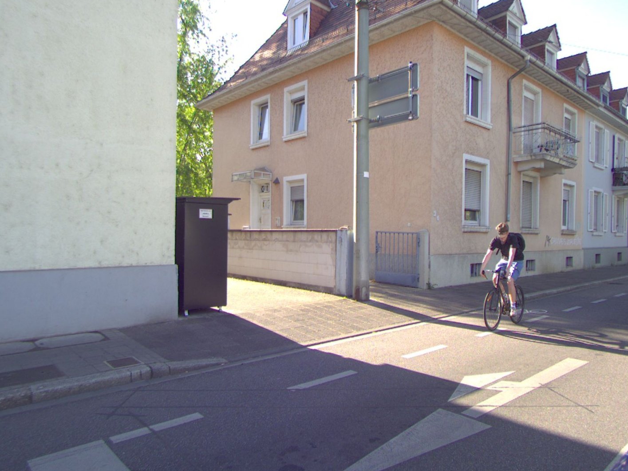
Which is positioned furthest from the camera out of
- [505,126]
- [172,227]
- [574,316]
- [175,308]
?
[505,126]

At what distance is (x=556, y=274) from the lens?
16.9 m

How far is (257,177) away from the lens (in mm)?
18241

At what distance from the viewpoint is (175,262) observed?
709 centimetres

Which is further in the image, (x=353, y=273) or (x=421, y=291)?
(x=421, y=291)

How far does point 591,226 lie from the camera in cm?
2175

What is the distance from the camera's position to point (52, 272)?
5788 mm

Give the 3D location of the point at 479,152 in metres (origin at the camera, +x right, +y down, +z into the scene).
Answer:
(5.14, -2.49, 14.10)

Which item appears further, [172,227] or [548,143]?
[548,143]

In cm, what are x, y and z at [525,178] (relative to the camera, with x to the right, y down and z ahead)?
(773, -201, 1669)

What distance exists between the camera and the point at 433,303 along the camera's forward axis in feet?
32.4

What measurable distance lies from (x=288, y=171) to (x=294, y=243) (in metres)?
6.04

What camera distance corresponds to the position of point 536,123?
17573 millimetres

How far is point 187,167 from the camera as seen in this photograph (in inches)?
1079

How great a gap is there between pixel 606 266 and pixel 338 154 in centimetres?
1519

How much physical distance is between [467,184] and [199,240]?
9492 mm

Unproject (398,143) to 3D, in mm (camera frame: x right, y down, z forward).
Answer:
(2453, -2599, 13139)

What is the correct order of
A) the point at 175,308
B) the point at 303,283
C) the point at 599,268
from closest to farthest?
the point at 175,308 < the point at 303,283 < the point at 599,268

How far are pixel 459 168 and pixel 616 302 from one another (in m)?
5.06

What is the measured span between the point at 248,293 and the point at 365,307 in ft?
8.93

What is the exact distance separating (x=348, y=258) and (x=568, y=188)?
48.1ft

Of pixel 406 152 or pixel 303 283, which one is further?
pixel 406 152

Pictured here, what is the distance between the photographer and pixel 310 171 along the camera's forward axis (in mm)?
15814
